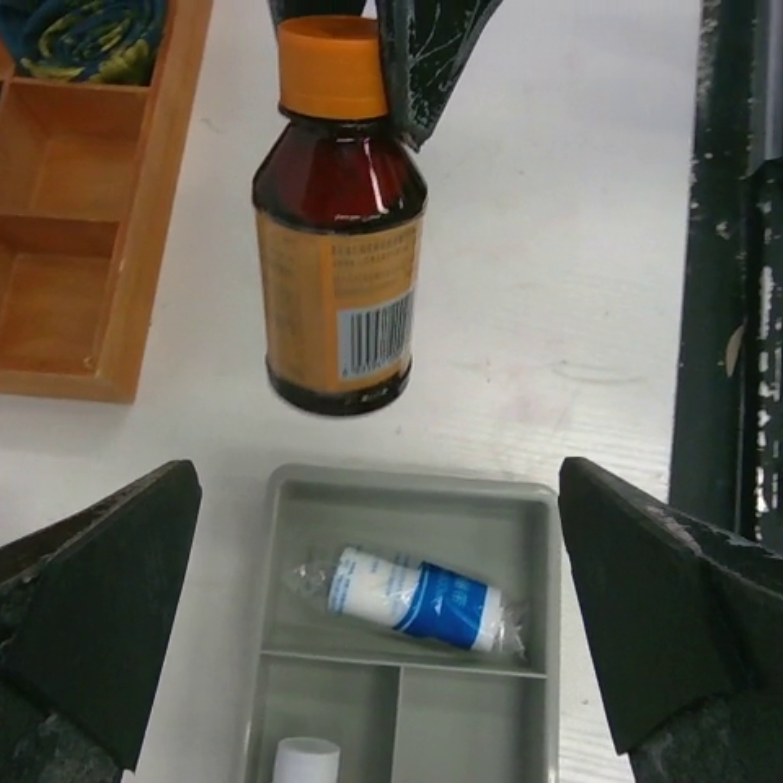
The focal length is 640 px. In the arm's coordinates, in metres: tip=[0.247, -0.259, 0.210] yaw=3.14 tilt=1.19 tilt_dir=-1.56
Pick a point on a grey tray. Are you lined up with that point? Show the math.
Grey tray: pixel (413, 710)
Going straight down, the gripper lands at: (389, 539)
Gap right in the image ≈ 0.010 m
Gap up in the image ≈ -0.083 m
Image right, in the arm's axes = (cos(yaw), sin(yaw)) = (cos(3.14), sin(3.14)) = (-1.000, 0.002)
Image up, in the arm's axes = (-sin(yaw), cos(yaw)) = (-0.002, -1.000)
Move = gap right · image right + gap up · image up = 0.010 · (-1.000, 0.002) + (-0.083) · (-0.002, -1.000) = (-0.010, 0.083) m
Target = tip + move = (0.247, -0.259) + (-0.010, 0.083) = (0.237, -0.176) m
Distance to move = √((-0.010)² + 0.083²) = 0.084 m
Lined up (within 0.02 m)? 0.084 ≥ 0.02, so no
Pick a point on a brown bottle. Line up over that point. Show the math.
Brown bottle: pixel (336, 188)
Going straight down, the gripper lands at: (389, 539)
Gap right in the image ≈ -0.007 m
Gap up in the image ≈ 0.058 m
Image right, in the arm's axes = (cos(yaw), sin(yaw)) = (cos(3.14), sin(3.14)) = (-1.000, 0.002)
Image up, in the arm's axes = (-sin(yaw), cos(yaw)) = (-0.002, -1.000)
Move = gap right · image right + gap up · image up = -0.007 · (-1.000, 0.002) + 0.058 · (-0.002, -1.000) = (0.007, -0.058) m
Target = tip + move = (0.247, -0.259) + (0.007, -0.058) = (0.254, -0.317) m
Distance to move = √(0.007² + (-0.058)²) = 0.058 m
Already lined up (within 0.02 m)? 0.058 ≥ 0.02, so no
